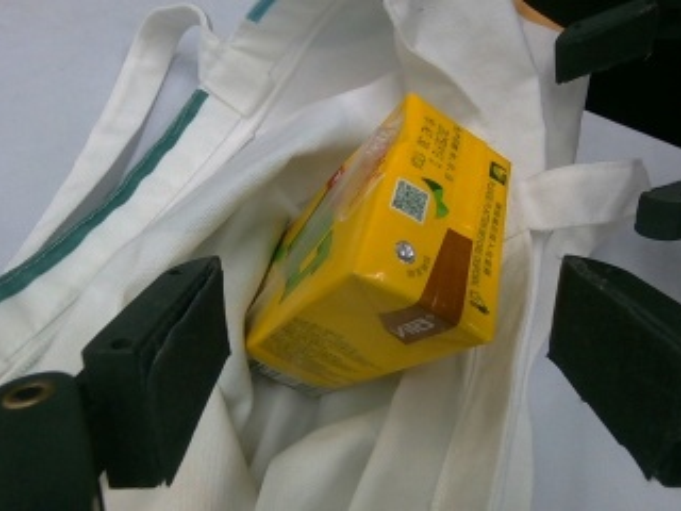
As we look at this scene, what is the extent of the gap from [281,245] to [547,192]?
10.7 cm

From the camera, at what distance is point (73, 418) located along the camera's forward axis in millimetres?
57

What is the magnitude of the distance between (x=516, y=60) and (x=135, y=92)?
20.8 cm

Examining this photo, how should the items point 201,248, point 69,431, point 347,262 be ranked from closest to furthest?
1. point 69,431
2. point 347,262
3. point 201,248

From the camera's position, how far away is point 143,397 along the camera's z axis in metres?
0.064

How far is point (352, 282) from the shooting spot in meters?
0.111

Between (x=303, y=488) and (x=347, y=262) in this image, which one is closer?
(x=347, y=262)

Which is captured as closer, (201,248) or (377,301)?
(377,301)

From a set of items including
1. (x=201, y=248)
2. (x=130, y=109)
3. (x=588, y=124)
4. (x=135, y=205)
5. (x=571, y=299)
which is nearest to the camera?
(x=571, y=299)

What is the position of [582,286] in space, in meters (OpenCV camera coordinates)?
(0.045, 0.006, 0.086)

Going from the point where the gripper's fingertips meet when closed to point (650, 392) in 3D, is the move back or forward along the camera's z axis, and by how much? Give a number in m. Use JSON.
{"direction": "back", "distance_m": 0.044}

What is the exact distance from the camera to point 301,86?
23.3cm

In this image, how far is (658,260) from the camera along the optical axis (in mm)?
276

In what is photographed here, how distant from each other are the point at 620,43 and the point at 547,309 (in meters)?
0.131

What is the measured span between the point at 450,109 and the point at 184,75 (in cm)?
17.3

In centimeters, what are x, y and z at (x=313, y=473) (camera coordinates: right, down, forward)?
(-0.8, 6.8, 14.4)

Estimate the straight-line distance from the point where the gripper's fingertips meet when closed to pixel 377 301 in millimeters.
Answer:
4

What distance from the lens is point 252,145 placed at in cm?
17.8

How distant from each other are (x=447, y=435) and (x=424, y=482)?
1.6cm

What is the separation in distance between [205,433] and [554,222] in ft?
0.477

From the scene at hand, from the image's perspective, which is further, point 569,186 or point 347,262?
point 569,186

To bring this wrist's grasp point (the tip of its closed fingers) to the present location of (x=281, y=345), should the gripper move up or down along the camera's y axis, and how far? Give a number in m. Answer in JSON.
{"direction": "down", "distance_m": 0.022}

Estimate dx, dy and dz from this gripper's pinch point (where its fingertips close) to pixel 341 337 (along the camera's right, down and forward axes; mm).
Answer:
(-10, 17, 23)

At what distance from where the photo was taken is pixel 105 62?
0.932 ft

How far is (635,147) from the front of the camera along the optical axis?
323 millimetres

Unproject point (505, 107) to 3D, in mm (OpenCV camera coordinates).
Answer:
(71, -63, 197)

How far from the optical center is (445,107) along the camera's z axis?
200mm
